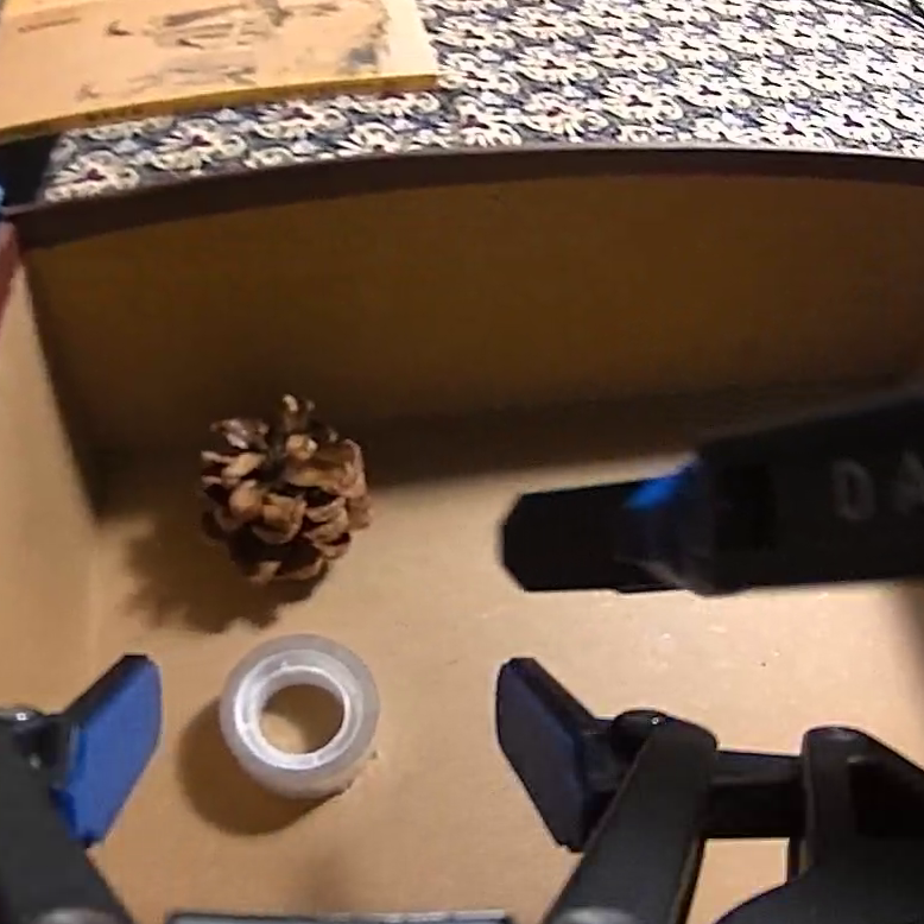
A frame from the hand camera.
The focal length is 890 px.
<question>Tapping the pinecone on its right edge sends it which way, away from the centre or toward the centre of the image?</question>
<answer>Away from the centre.</answer>
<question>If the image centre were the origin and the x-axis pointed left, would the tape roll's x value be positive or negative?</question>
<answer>Positive.</answer>
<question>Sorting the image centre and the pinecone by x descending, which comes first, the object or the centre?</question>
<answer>The centre.</answer>
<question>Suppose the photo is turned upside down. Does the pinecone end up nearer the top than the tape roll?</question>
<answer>No.</answer>
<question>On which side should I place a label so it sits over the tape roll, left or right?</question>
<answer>Left.</answer>
